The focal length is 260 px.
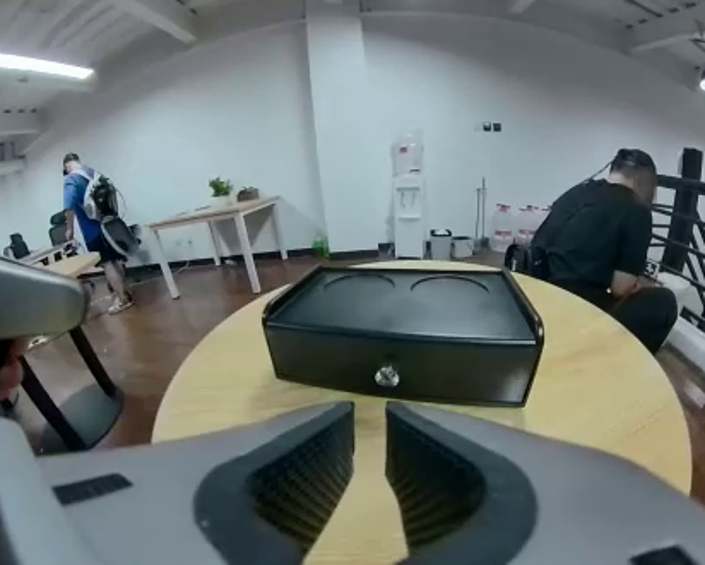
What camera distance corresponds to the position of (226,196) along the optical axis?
96.50 inches

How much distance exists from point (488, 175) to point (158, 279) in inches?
157.53

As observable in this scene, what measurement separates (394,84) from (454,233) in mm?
1704

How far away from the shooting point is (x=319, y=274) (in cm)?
25.4

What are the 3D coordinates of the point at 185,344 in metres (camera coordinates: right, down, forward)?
(-1.117, 0.417, 1.556)

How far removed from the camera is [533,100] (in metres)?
2.069

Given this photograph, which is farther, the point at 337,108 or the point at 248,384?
the point at 337,108

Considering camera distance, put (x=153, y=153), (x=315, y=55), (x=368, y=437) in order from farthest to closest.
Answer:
1. (x=153, y=153)
2. (x=315, y=55)
3. (x=368, y=437)

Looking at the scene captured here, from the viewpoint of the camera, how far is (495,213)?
2545 millimetres

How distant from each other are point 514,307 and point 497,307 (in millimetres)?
16

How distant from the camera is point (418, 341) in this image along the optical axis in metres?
0.184

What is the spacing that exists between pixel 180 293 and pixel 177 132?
6.170 ft

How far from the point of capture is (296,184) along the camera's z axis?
270.1 cm

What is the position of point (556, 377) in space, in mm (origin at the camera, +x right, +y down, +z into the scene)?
(195, 93, 200)

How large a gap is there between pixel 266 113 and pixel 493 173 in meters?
2.521

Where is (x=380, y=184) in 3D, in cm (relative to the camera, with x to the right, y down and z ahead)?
(29.1, -103.7, 260.7)

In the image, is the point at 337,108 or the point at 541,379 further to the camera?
the point at 337,108

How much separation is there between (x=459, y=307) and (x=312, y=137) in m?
2.803

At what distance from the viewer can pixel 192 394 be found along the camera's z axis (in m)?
0.231

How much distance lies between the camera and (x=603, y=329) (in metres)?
0.243

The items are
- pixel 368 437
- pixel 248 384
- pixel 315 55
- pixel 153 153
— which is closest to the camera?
pixel 368 437

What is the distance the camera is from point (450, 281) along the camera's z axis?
251 mm
